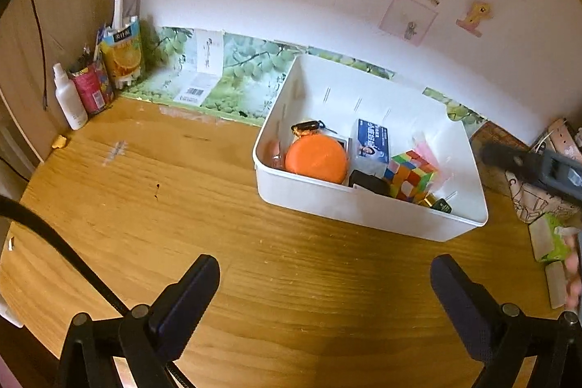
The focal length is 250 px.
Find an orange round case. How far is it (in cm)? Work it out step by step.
Location: (316, 160)
Opposite edges: (287, 148), (348, 164)
Size in pixels = sqrt((348 - 287)**2 + (164 - 148)**2) = 63 px
Actual size ~ 7.3 cm
Depth = focal length * actual size / size in pixels = 250 * 7.3 / 63 = 29.0 cm
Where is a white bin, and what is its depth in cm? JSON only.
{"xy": [365, 208], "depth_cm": 27.9}
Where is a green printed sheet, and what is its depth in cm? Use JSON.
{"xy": [223, 75], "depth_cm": 41.7}
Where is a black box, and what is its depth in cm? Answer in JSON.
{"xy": [369, 182], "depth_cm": 33.2}
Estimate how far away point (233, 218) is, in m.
0.289
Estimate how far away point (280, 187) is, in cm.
26.6
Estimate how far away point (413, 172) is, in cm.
30.9
